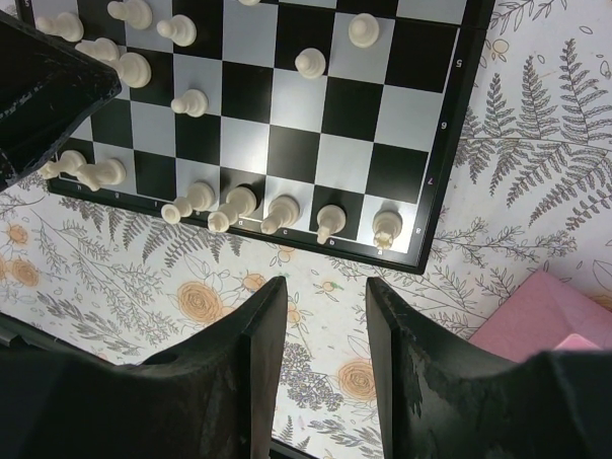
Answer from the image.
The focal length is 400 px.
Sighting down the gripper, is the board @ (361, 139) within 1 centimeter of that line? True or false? False.
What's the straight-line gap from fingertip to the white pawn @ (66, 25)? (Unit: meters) About 0.228 meters from the white pawn @ (66, 25).
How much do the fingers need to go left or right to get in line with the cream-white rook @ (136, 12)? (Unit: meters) 0.105 meters left to line up with the cream-white rook @ (136, 12).
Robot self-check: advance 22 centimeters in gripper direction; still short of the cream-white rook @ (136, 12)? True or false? False.
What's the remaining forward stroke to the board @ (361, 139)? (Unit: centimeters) Roughly 11.0 centimeters.
